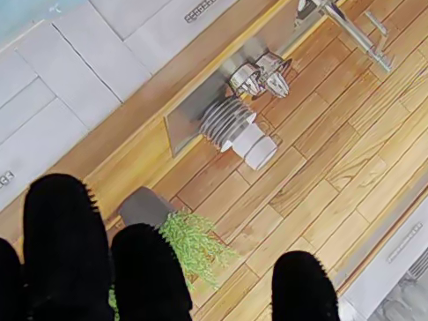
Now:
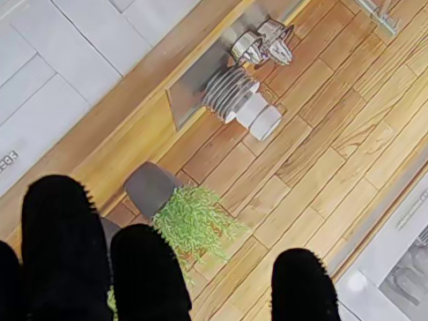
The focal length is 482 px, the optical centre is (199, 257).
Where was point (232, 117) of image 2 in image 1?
[228, 146]
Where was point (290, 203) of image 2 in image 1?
[282, 232]
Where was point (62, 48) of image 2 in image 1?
[63, 73]
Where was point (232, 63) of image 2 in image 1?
[229, 94]
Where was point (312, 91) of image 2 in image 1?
[307, 123]
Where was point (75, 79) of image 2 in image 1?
[74, 103]
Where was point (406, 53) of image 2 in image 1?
[400, 90]
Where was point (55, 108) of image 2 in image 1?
[54, 130]
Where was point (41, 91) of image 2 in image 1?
[40, 113]
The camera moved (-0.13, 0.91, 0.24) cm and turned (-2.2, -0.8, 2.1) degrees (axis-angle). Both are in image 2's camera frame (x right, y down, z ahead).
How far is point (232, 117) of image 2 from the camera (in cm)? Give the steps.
Match in image 1: (228, 146)
Lens distortion: small
With the camera's turn undone = (228, 146) rotated by (2.2, 0.8, -2.1) degrees = (231, 125)
Parallax in y = 125 - 117 = 8 px, too small to triangulate
Estimated depth ≈ 56.5 cm
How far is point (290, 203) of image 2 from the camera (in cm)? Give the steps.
Match in image 1: (282, 232)
Lens distortion: small
With the camera's turn undone = (282, 232) rotated by (2.2, 0.8, -2.1) degrees = (288, 210)
Parallax in y = 210 - 203 = 7 px, too small to triangulate
Estimated depth ≈ 57.3 cm
